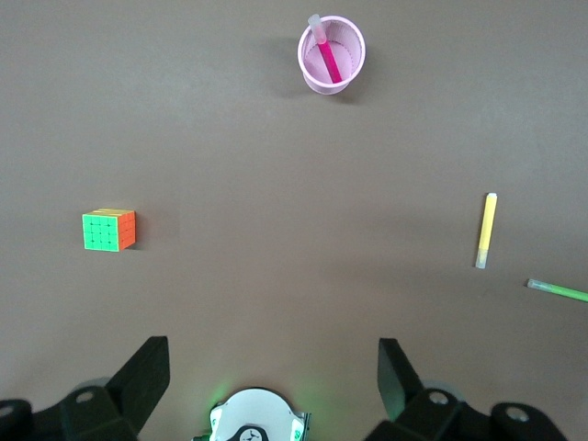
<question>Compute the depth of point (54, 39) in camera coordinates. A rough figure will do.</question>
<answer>about 57 cm</answer>
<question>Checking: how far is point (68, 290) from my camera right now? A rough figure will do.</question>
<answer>about 67 cm</answer>
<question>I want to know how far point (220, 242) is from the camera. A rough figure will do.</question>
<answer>about 63 cm</answer>
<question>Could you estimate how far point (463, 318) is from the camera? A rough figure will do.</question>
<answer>about 65 cm</answer>
